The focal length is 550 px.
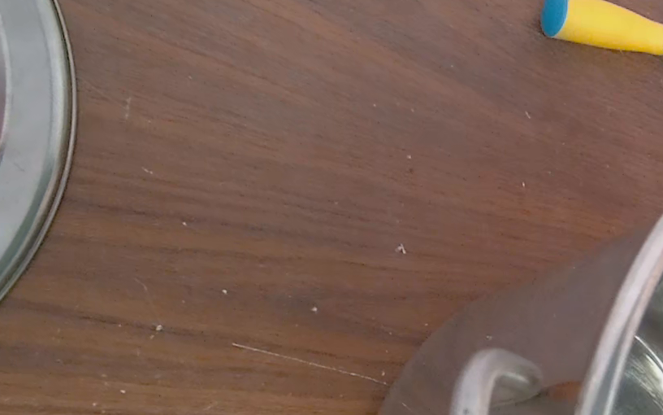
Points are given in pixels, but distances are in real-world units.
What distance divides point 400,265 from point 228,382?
0.101 m

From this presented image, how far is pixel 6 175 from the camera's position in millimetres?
259

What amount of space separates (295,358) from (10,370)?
10.7 centimetres

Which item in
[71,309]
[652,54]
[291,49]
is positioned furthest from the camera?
[652,54]

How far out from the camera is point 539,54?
35.7cm

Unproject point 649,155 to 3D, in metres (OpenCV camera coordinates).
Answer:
(0.223, -0.037, 0.360)

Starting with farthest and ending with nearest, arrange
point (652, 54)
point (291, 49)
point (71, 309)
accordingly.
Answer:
point (652, 54) → point (291, 49) → point (71, 309)

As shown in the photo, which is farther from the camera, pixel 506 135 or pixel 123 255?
pixel 506 135

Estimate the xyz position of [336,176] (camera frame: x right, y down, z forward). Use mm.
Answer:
(5, -13, 299)

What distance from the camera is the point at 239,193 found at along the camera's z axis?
285 mm

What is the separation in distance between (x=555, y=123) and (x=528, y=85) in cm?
2.8

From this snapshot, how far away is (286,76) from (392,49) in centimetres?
6.3

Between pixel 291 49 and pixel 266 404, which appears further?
pixel 291 49

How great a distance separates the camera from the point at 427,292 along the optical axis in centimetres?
29.0

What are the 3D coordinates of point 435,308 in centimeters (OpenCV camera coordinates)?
(5.6, 5.1, 28.7)

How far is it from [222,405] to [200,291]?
49 millimetres

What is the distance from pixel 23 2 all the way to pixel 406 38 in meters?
0.174

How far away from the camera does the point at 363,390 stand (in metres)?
0.265

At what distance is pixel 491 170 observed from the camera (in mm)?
322

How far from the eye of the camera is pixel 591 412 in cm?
10.4

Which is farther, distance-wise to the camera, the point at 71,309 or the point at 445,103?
the point at 445,103

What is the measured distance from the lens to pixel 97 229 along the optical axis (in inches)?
10.42

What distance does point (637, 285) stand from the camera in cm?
11.4
